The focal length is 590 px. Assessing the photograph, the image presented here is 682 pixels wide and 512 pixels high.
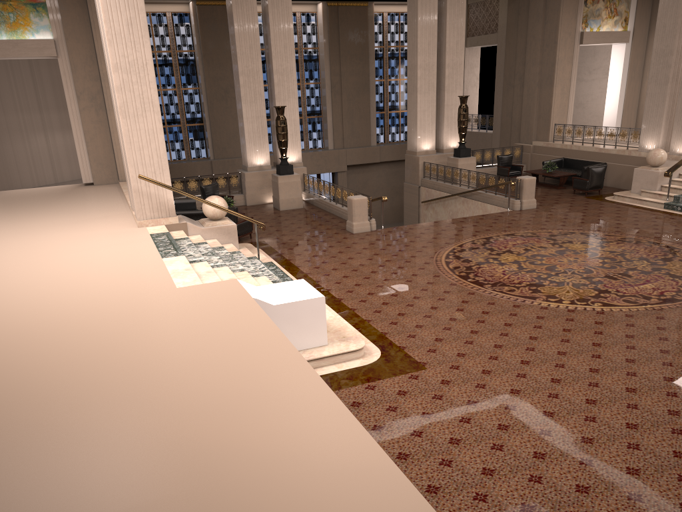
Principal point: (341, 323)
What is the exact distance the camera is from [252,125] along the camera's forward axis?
56.7ft

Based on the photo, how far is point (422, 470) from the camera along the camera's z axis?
5299 millimetres

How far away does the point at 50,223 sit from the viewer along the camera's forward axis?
1156cm

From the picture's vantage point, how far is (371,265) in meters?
11.4

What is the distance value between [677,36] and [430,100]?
7.01m

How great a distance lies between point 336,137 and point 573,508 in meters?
22.7

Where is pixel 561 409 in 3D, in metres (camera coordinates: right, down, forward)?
(2.31, 0.90, 6.17)

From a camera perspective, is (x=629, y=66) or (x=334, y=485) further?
(x=629, y=66)

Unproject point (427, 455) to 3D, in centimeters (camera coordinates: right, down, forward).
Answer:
(81, 123, 551)

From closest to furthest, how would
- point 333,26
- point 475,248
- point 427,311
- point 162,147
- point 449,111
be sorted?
point 427,311 < point 162,147 < point 475,248 < point 449,111 < point 333,26

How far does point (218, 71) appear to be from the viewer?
74.2 feet

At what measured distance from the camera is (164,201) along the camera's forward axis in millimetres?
10879

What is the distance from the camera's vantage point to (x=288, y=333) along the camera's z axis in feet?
24.0

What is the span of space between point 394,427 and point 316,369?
1.61 meters

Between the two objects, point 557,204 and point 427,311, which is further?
point 557,204

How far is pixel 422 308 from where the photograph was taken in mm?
9082

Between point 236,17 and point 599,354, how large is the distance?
547 inches

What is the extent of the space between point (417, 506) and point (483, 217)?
41.1ft

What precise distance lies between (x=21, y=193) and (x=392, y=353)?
12.7 m

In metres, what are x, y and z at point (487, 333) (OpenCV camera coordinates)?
(2.02, 0.14, 8.08)

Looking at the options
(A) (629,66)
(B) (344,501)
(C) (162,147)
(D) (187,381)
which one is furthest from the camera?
(A) (629,66)

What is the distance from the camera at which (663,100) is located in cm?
1612

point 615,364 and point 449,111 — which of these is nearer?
point 615,364
